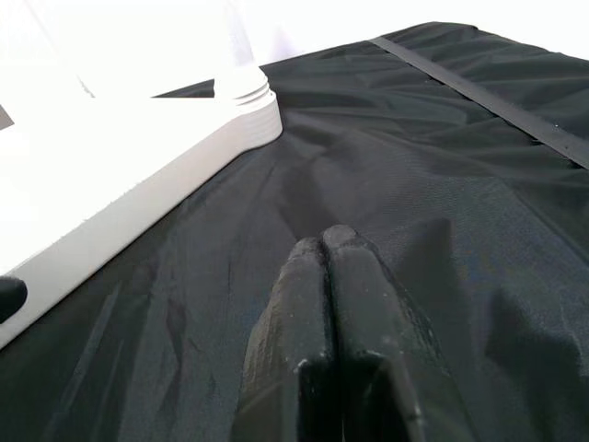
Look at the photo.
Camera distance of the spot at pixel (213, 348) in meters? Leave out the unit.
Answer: 0.176
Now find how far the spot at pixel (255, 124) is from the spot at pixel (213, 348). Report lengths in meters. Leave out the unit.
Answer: 0.199
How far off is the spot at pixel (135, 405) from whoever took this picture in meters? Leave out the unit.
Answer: 0.159
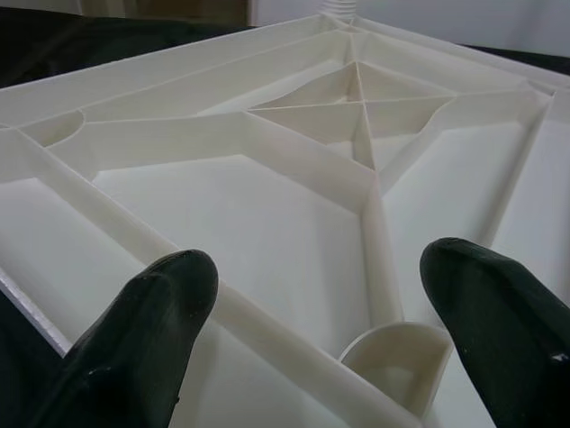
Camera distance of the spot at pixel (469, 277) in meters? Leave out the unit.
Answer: 0.081
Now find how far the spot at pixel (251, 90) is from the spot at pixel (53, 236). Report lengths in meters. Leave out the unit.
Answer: 0.180
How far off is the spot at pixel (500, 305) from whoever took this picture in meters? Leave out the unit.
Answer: 0.070
